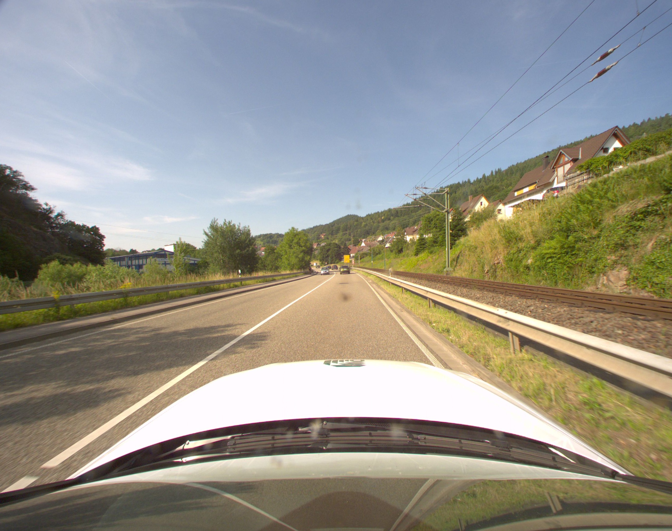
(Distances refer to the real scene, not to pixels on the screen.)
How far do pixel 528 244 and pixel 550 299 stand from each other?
28.3ft

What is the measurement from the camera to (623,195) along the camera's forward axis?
906 centimetres

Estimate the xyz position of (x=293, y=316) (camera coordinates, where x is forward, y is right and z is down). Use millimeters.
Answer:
(7556, -1404, 1546)

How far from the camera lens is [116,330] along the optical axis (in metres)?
6.03

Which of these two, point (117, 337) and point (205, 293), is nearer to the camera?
point (117, 337)

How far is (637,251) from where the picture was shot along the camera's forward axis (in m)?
8.17

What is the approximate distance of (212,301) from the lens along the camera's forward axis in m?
11.2

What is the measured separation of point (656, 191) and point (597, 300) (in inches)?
217

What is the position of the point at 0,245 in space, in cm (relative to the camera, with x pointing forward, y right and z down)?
(6286, -8505, -446)

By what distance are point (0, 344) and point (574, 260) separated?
16823mm

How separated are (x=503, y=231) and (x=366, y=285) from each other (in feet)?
30.7

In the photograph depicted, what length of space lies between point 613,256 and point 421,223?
6592 centimetres

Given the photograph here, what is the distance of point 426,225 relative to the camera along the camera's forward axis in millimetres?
70386

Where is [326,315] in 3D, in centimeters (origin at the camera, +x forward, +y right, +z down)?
(750, -41, 152)

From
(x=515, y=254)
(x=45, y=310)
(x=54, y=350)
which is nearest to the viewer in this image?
(x=54, y=350)

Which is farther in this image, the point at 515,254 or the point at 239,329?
the point at 515,254

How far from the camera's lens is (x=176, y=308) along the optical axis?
9.45 m

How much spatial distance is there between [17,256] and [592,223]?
359ft

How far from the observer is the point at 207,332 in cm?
575

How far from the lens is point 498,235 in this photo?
51.2ft

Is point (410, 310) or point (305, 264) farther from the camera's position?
point (305, 264)

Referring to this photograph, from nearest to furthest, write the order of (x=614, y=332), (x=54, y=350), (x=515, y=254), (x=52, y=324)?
(x=614, y=332) → (x=54, y=350) → (x=52, y=324) → (x=515, y=254)

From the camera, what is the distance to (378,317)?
23.3ft
